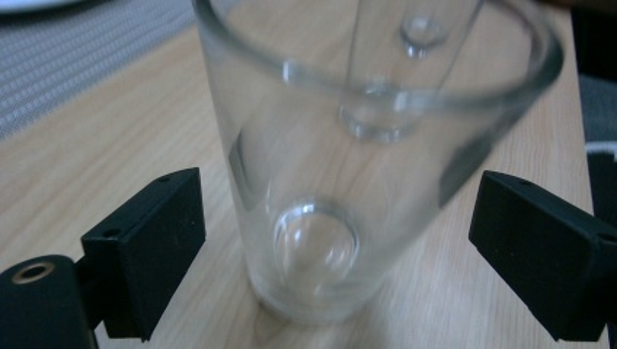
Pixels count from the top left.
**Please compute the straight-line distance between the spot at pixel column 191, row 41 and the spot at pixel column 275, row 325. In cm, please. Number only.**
21.6

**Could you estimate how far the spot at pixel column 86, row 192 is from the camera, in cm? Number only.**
15.2

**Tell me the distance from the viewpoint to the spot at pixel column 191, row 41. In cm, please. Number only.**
24.3

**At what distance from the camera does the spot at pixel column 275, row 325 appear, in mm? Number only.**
123

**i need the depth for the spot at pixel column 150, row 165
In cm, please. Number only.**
16.6

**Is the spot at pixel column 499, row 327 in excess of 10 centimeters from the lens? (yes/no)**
Yes.

